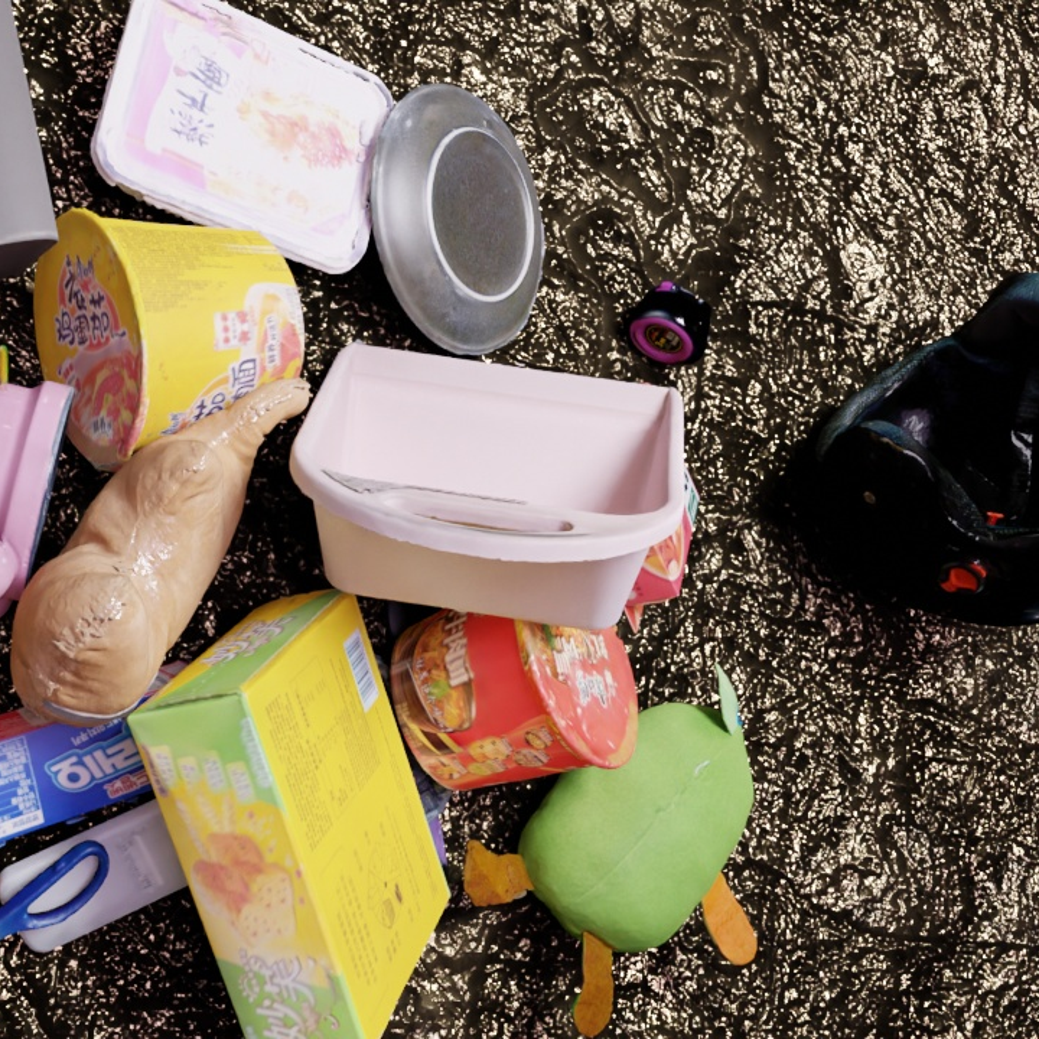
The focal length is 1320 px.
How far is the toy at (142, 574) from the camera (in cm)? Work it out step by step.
Opposite edges: (278, 380), (67, 724)
Real size: about 21.4 cm
Size in pixels = sqrt((278 - 67)^2 + (724 - 380)^2) = 404 px
Distance = focal length * real size / size in pixels = 1320 * 21.4 / 404 = 69.9 cm
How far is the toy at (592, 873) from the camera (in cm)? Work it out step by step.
Opposite edges: (467, 897), (735, 695)
Real size: about 22.3 cm
Size in pixels = sqrt((735 - 467)^2 + (897 - 695)^2) = 336 px
Distance = focal length * real size / size in pixels = 1320 * 22.3 / 336 = 87.6 cm
